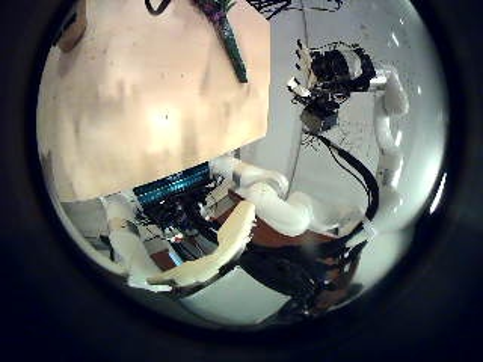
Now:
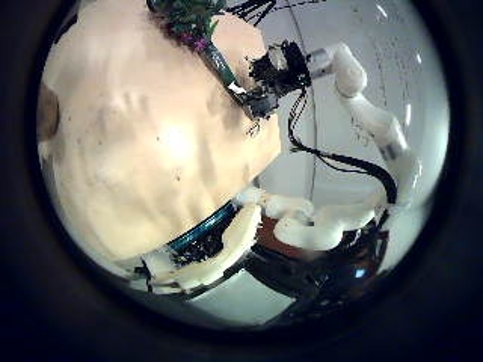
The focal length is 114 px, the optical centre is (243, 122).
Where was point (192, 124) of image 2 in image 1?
[193, 75]
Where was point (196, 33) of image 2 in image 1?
[216, 7]
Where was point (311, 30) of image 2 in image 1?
[319, 36]
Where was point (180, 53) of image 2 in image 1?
[198, 18]
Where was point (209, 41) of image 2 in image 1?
[224, 15]
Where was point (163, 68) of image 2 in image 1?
[183, 25]
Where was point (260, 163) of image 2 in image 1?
[244, 137]
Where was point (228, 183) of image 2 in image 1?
[211, 142]
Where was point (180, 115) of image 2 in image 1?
[185, 64]
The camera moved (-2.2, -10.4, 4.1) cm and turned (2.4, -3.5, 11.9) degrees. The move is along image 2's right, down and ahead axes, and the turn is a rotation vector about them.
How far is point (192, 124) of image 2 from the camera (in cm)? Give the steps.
Match in image 1: (193, 75)
Lens distortion: too large to triangulate
Depth by eye ≈ 29.1 cm
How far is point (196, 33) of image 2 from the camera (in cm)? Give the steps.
Match in image 1: (216, 7)
Lens distortion: too large to triangulate
Depth by eye ≈ 23.1 cm
